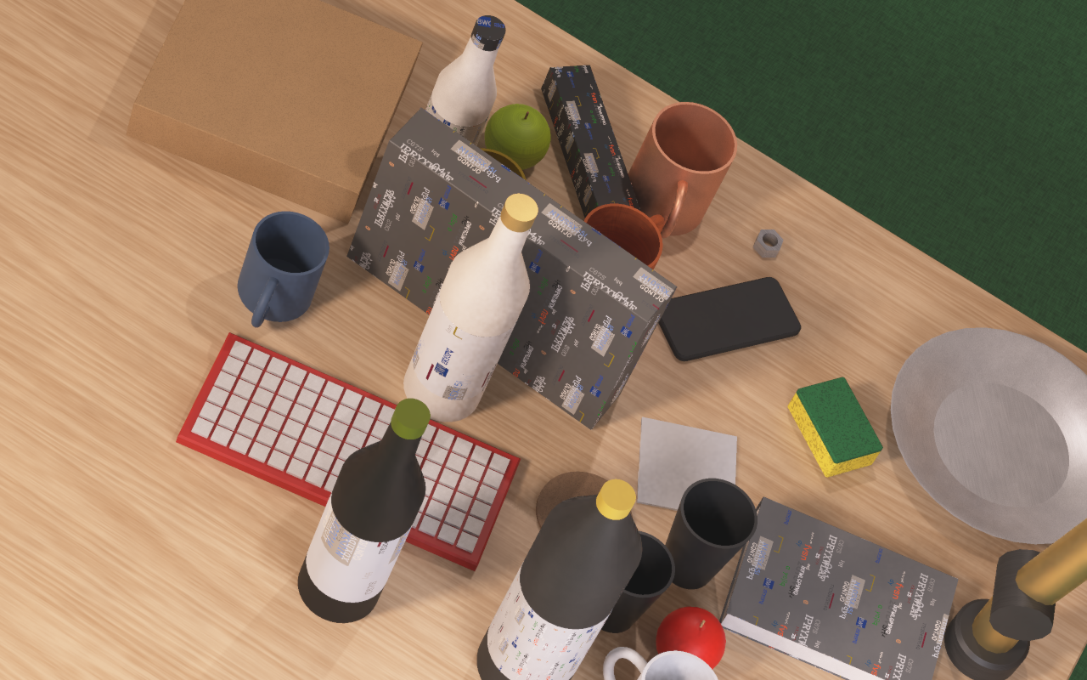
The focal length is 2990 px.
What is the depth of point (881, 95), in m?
4.08
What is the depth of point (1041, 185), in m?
4.07
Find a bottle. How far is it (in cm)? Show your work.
Pixel: (473, 318)
Edge pixels: (441, 289), (514, 323)
Span in pixels = √((514 - 441)² + (323 - 289)²) = 81 px
Actual span ≈ 7.3 cm
Depth = focal length · actual span / span in pixels = 2990 · 7.3 / 81 = 269.5 cm
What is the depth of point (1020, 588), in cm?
275.5
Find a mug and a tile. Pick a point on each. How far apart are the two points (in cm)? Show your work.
Mug: pixel (282, 267), depth ≈ 289.8 cm
Tile: pixel (680, 461), depth ≈ 289.8 cm
Gap in the image plane ≈ 42.9 cm
Depth gap = 289.8 - 289.8 = 0.0 cm
Total distance = √(gap in the image plane² + depth gap²) = √(42.9² + 0.0²) = 42.9 cm
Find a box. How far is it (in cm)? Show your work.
Pixel: (587, 138)
Edge pixels: (562, 150), (613, 132)
Span in pixels = √((613 - 562)² + (150 - 132)²) = 54 px
Actual span ≈ 5.5 cm
Depth = focal length · actual span / span in pixels = 2990 · 5.5 / 54 = 304.5 cm
